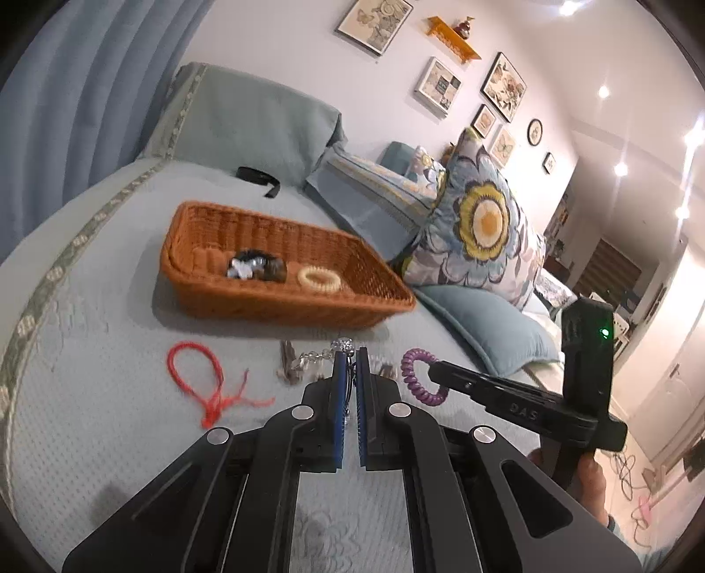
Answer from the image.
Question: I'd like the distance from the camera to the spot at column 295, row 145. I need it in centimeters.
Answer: 105.2 centimeters

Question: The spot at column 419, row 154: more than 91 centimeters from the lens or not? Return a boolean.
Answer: true

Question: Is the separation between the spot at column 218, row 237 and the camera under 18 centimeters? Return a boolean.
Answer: false

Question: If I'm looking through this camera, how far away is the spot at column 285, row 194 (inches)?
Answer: 35.8 inches

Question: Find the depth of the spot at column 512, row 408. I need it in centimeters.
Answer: 14.0 centimeters

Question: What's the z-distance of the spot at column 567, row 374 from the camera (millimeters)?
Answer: 164 millimeters

